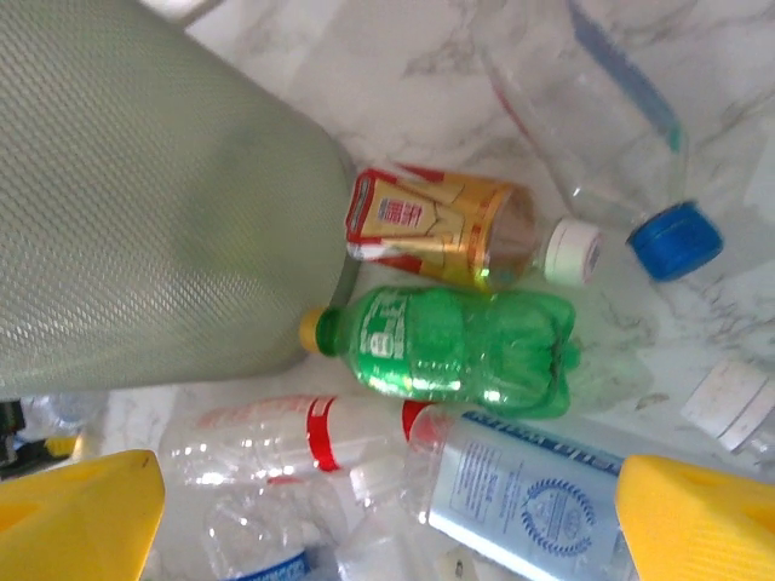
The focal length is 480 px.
Input: quick one: does the green bottle move right or left to get to the yellow cap at pixel (308,329)?
Output: Left.
Input: The yellow cap at pixel (308,329): which way does the blue label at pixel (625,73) have to move to get there, right or left?
Output: Left.
Input: Is the green bottle too wide for the fingers, given they open to 5 inches? Answer yes or no.
Output: No.
Input: Considering only the image's vertical axis, to reach the blue label, which way does the green bottle need to move?
Output: Up.
Input: For reaching the yellow cap at pixel (308,329), does the blue label go up or down in the picture?
Output: Down.
